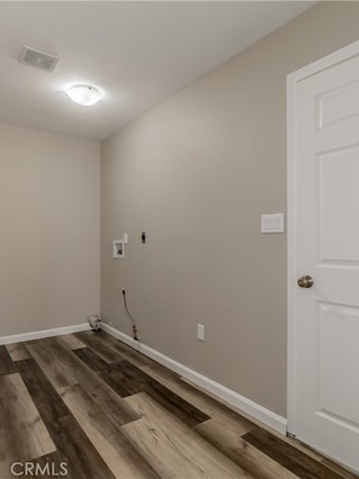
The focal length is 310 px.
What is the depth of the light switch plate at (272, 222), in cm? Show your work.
Edge pixels: (260, 223), (284, 223)
True size ≈ 15.3 cm
Size in pixels = 284 - 260 = 24 px
Distance from the camera = focal length × true size / size in pixels = 310 × 15.3 / 24 = 197.6 cm
